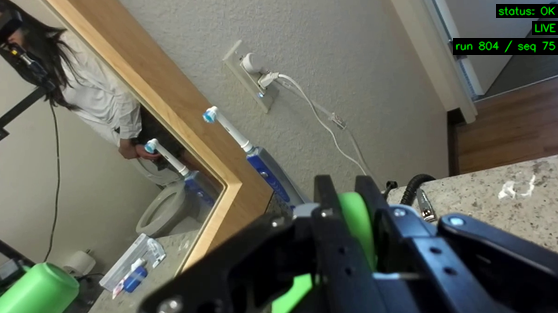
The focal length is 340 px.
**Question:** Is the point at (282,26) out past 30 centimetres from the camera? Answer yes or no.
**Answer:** Yes.

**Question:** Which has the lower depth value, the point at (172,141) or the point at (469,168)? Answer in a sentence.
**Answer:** The point at (172,141) is closer.

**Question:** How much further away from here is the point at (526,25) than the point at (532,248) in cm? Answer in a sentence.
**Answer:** My estimate is 206.1 centimetres.

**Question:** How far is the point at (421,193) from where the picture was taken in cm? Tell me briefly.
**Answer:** Looks like 44.4 centimetres.

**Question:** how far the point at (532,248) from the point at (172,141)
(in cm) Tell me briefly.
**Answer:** Best guess: 42.9 centimetres.

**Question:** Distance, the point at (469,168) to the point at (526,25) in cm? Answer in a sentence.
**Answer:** They're about 121.4 centimetres apart.

